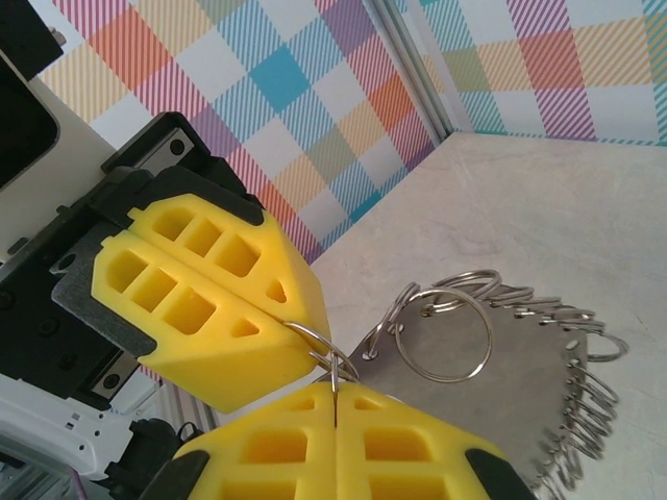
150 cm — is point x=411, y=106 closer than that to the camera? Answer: yes
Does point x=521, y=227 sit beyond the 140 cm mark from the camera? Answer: no
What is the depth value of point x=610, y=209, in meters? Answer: 0.510
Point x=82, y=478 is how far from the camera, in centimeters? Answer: 44.2
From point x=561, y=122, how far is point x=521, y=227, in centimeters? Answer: 22.7
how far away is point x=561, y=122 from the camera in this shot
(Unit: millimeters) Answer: 662
